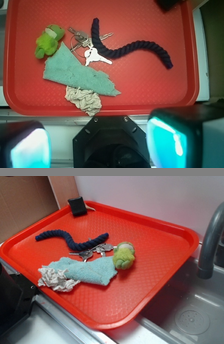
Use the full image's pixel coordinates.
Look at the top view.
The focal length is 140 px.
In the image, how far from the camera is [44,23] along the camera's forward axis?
0.270 m

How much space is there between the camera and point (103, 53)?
0.270 meters

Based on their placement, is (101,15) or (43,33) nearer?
(43,33)

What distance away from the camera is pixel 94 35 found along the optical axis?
0.880ft

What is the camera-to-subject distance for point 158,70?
0.970 ft

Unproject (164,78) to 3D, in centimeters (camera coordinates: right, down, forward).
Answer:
(11.3, -1.2, 29.7)

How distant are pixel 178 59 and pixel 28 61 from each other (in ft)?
1.065

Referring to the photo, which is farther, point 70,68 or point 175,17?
point 175,17

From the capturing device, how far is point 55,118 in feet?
0.870

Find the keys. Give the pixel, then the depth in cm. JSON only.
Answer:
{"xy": [89, 50], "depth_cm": 27.5}

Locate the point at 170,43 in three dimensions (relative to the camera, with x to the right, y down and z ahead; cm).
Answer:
(12.9, -9.0, 30.3)

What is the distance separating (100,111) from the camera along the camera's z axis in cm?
26.6

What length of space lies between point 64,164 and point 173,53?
33.1 cm

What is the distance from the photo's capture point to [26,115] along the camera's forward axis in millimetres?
252

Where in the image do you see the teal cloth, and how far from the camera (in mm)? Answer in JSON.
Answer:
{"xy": [77, 73], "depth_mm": 262}

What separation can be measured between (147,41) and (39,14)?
0.239m

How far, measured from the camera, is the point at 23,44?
263 mm

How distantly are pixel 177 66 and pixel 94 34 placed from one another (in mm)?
193

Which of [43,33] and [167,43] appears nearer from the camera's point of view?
[43,33]
